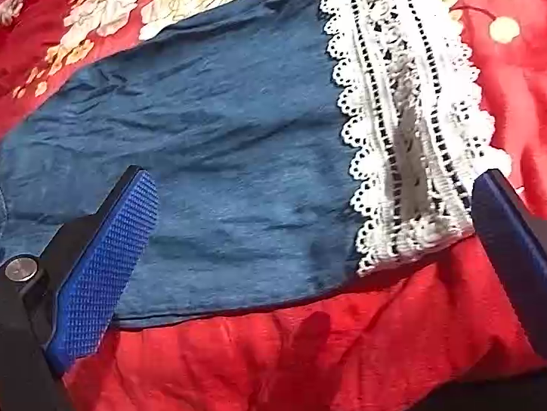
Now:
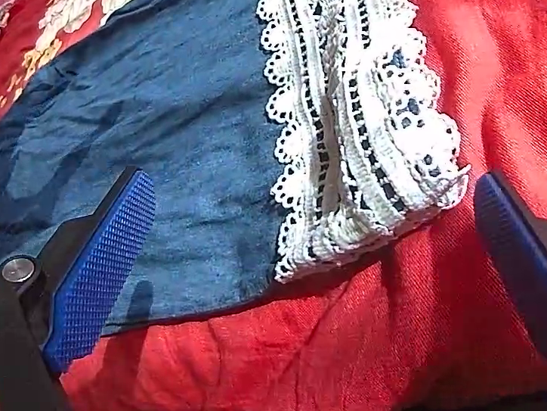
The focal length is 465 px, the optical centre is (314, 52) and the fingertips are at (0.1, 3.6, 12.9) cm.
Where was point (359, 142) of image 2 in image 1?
[443, 166]
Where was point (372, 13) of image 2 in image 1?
[440, 65]
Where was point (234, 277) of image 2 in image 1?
[306, 273]
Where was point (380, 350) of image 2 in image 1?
[442, 330]
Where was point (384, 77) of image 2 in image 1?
[462, 119]
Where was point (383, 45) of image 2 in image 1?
[456, 93]
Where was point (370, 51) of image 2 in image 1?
[444, 97]
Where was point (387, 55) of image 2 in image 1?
[464, 102]
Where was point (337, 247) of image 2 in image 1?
[418, 246]
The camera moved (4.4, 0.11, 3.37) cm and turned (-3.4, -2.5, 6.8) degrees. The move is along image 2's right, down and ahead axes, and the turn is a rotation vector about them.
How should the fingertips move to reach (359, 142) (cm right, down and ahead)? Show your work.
In image 1: (443, 166)
Lens distortion: small
Corrected for the turn = (443, 166) rotated by (3.4, 2.5, -6.8) degrees = (474, 121)
Parallax in x = 474 - 359 = 115 px
Pixels from centre = 474 - 314 = 160 px
Depth = (focal length × move right - pixels from centre × move ahead) / parallax = (465 × 4.4 - 160 × 3.37) / 115 = (2046 - 539.2) / 115 = 1506.8 / 115 = 13.1 cm
Right of the camera = (x - centre x) × depth / focal length = (359 - 314) × 13.1 / 465 = 1.3 cm
Down from the camera = (y - centre y) × depth / focal length = (142 - 52) × 13.1 / 465 = 2.5 cm
Offset = (right, down, depth) - fingertips = (1.3, 2.5, 13.1) - (0.1, 3.6, 12.9) = (1.2, -1.1, 0.2) cm
Would closing now pinch that exact spot? yes
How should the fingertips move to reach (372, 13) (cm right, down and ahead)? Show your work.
In image 1: (440, 65)
Lens distortion: small
Corrected for the turn = (440, 65) rotated by (3.4, 2.5, -6.8) degrees = (461, 21)
Parallax in x = 461 - 372 = 89 px
Pixels from centre = 461 - 314 = 147 px
Depth = (focal length × move right - pixels from centre × move ahead) / parallax = (465 × 4.4 - 147 × 3.37) / 89 = (2046 - 495.39) / 89 = 1550.61 / 89 = 17.4 cm
Right of the camera = (x - centre x) × depth / focal length = (372 - 314) × 17.4 / 465 = 2.2 cm
Down from the camera = (y - centre y) × depth / focal length = (13 - 52) × 17.4 / 465 = -1.5 cm
Offset = (right, down, depth) - fingertips = (2.2, -1.5, 17.4) - (0.1, 3.6, 12.9) = (2.1, -5.1, 4.5) cm
Would closing now pinch that exact spot? no
